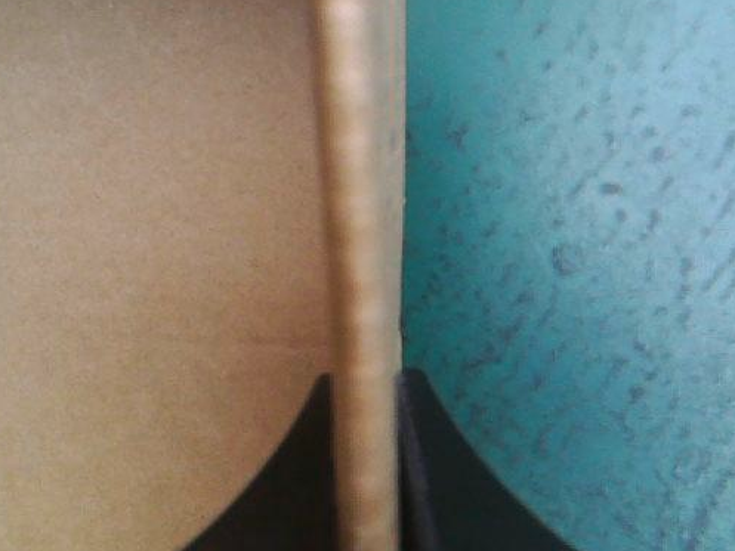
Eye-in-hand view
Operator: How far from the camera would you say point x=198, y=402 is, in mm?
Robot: Estimated at 165mm.
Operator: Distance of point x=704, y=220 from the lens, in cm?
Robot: About 20.5cm.
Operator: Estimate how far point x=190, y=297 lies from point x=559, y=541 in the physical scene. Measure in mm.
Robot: They're about 105mm apart.
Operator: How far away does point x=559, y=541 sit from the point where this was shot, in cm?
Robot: 7.6cm.
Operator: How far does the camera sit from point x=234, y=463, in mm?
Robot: The camera is 168mm from point x=234, y=463.
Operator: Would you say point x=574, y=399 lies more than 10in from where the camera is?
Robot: no
